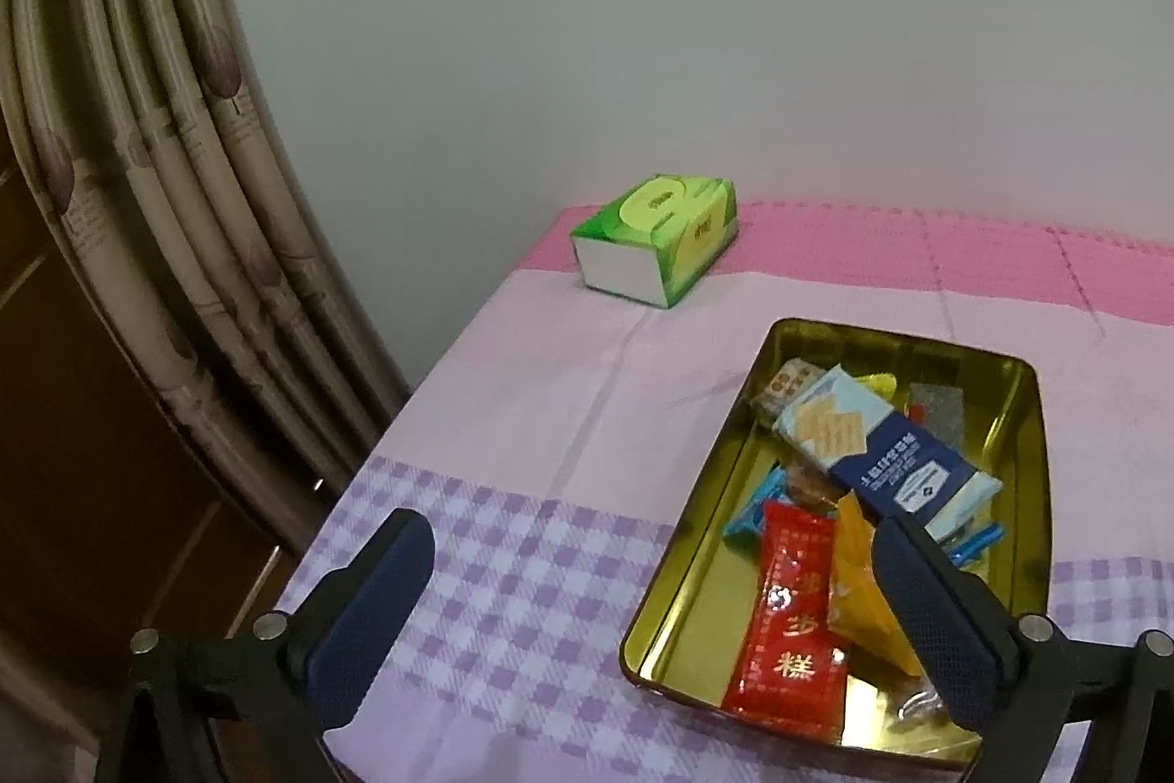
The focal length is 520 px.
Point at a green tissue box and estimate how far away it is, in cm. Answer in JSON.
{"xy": [658, 237], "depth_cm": 40.7}
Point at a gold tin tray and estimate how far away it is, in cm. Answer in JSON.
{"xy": [1027, 492], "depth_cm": 22.6}
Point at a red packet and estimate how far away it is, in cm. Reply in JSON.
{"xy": [790, 628], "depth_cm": 20.5}
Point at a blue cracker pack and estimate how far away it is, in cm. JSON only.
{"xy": [883, 458], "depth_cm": 24.4}
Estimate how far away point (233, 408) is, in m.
0.676
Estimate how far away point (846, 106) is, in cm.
44.9
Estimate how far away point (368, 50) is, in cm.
53.1
